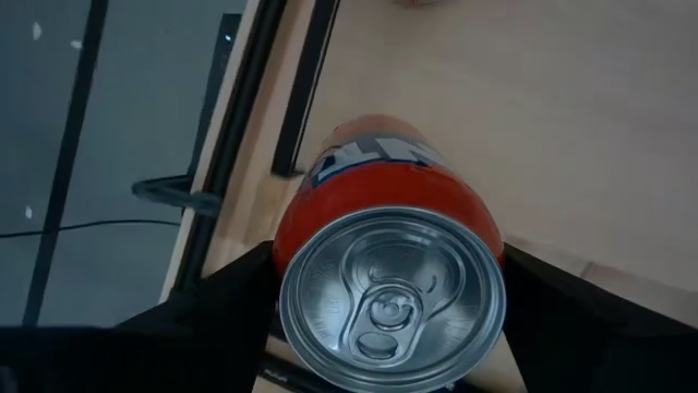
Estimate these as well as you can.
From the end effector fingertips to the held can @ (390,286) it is 1.9cm.
